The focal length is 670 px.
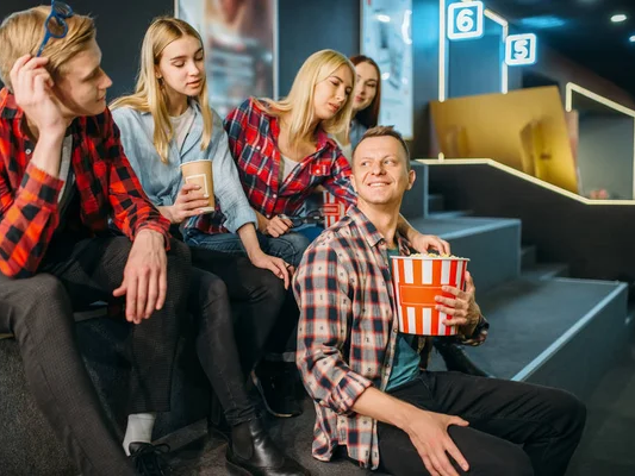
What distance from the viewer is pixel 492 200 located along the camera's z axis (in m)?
6.00

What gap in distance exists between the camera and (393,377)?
61.7 inches

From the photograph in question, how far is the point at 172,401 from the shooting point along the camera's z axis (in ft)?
6.36

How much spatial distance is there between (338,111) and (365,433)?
53.9 inches

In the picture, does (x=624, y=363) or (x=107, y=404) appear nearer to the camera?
(x=107, y=404)

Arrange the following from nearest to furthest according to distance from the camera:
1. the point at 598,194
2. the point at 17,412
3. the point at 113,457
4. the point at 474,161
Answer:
the point at 113,457, the point at 17,412, the point at 474,161, the point at 598,194

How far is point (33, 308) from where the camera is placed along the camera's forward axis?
1275 mm

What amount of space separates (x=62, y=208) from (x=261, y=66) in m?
3.39

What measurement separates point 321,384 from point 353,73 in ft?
4.39

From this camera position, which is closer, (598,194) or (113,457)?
(113,457)

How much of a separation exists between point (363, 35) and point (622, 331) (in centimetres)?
335

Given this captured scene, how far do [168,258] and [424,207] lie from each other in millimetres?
3856

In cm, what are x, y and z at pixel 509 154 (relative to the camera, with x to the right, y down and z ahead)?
(187, -82, 659)

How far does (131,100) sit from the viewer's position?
212 cm

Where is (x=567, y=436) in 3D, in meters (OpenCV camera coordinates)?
(0.60, 0.48, 1.63)

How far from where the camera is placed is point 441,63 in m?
7.89

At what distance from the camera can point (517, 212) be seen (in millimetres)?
5993

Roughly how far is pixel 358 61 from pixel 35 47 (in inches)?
79.9

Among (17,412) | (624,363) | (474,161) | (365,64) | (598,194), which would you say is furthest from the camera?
(598,194)

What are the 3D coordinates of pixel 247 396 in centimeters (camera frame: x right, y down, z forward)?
(-17, 38, 161)

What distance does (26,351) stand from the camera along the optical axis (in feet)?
4.16

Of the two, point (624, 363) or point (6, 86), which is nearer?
point (6, 86)

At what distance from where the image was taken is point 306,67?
7.69 feet
